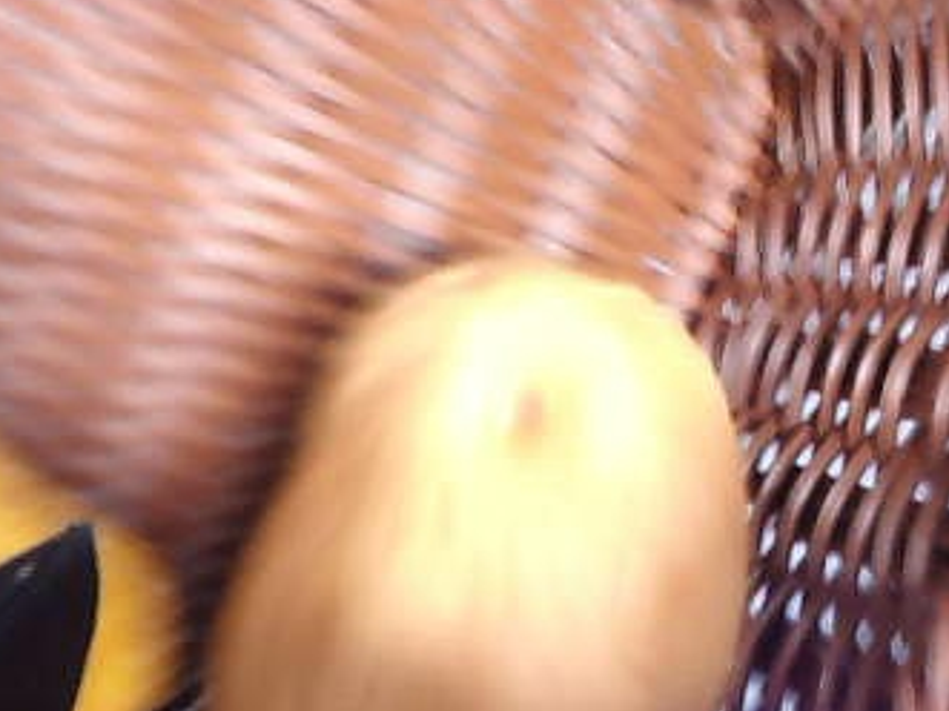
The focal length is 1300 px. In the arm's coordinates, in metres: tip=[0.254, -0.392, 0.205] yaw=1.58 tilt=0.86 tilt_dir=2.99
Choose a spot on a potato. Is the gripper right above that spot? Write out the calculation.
Potato: at (477, 600)
Going straight down, the gripper lands at: (473, 676)
Error right in the image ≈ 0.000 m
Error up in the image ≈ 0.010 m
Image right, in the arm's axes = (cos(yaw), sin(yaw)) = (cos(1.58), sin(1.58)) = (-0.009, 1.000)
Image up, in the arm's axes = (-sin(yaw), cos(yaw)) = (-1.000, -0.009)
Move = error right × image right + error up × image up = 0.000 × (-0.009, 1.000) + 0.010 × (-1.000, -0.009) = (-0.010, 0.000) m
Goal = tip + move = (0.254, -0.392) + (-0.010, 0.000) = (0.244, -0.392) m
Length of the move = √((-0.010)² + 0.000²) = 0.010 m
Lined up (within 0.02 m)? 0.010 < 0.02, so yes
